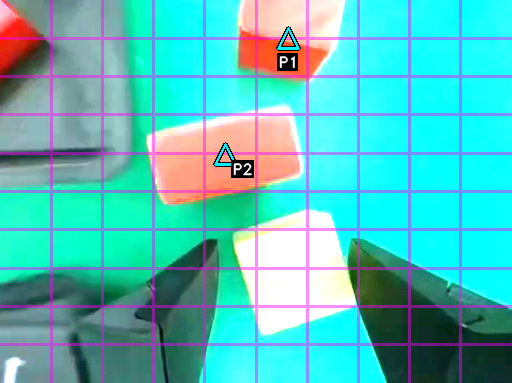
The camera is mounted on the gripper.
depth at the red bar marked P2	7 centimeters
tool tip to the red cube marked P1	6 centimeters
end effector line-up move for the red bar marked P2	left by 2 centimeters, then up by 4 centimeters
